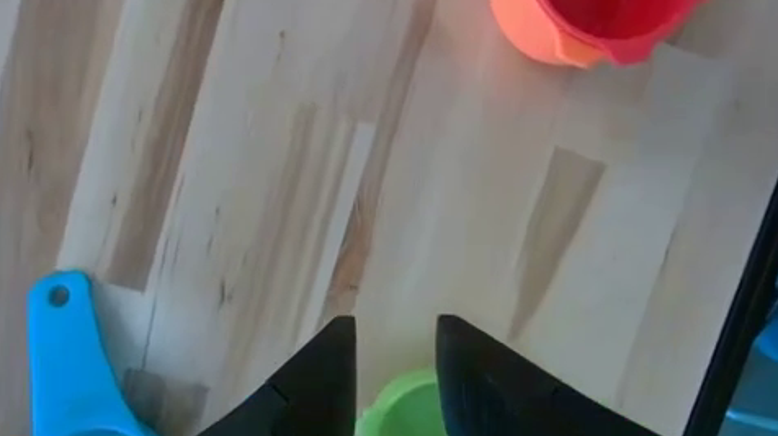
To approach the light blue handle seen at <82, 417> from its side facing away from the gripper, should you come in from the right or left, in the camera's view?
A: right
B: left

B

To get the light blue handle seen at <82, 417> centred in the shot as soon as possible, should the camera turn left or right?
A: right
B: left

B

